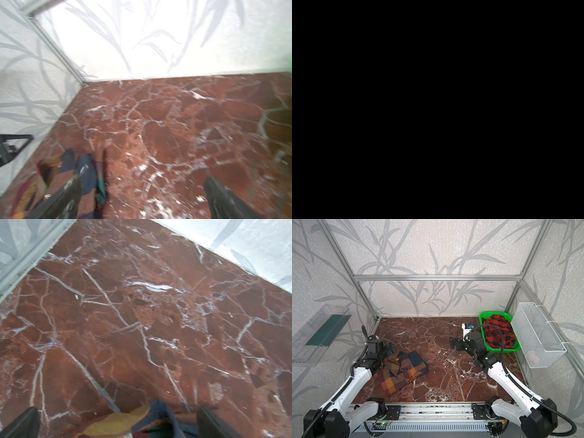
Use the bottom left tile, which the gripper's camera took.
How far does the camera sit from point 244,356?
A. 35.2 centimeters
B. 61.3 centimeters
A
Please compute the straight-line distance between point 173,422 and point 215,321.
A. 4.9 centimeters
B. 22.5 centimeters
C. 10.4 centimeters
B
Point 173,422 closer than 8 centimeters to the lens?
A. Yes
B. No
B
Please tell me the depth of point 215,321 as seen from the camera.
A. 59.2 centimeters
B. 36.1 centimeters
B
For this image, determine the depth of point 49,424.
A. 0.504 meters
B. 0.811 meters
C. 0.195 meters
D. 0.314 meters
C
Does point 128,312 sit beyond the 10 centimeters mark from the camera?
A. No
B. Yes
B
